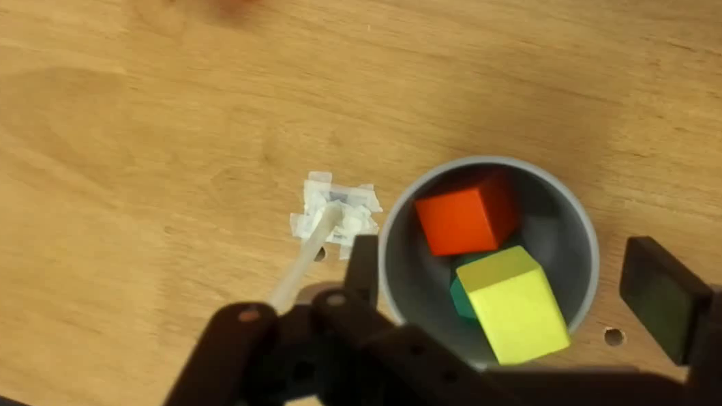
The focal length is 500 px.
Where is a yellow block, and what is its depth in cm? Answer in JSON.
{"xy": [520, 316], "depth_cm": 19.1}
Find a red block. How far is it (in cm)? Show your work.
Location: (458, 226)
Edge pixels: (460, 188), (481, 252)
Apparent size = √((481 - 460)² + (252 - 188)²) = 67 px
Actual size ≈ 3.0 cm
Distance = focal length × actual size / apparent size = 500 × 3.0 / 67 = 22.4 cm
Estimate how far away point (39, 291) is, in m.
0.300
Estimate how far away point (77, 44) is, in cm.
26.7
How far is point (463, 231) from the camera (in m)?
0.212
